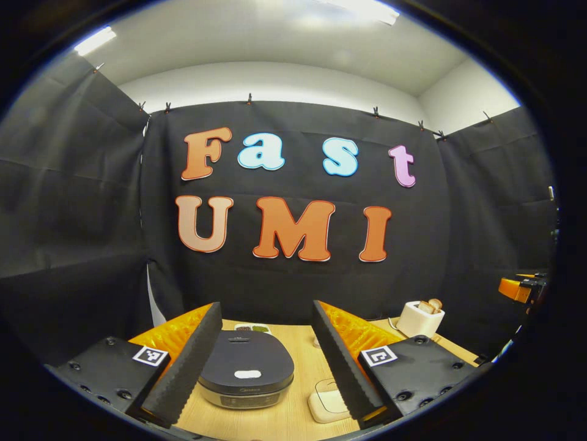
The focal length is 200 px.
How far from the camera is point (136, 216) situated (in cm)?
81.9

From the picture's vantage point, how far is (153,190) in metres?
0.882

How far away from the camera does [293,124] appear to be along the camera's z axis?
94.4 cm

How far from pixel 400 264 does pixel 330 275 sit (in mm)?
408

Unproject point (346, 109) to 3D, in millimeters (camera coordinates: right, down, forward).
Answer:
(348, -746, 978)

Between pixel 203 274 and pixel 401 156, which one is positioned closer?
pixel 203 274

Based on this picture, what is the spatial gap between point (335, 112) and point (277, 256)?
966 millimetres

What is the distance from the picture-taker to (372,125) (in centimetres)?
97.9

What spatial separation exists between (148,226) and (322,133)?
1127mm

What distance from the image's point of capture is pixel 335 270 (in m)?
0.913

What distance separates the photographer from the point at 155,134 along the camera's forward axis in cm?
87.1

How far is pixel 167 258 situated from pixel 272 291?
2.064 feet

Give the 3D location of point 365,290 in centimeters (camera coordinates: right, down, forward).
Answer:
(38.8, 40.5, 91.7)

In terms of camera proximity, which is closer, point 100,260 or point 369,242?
point 100,260

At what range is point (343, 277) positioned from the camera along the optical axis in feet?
2.998

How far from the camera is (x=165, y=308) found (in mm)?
892
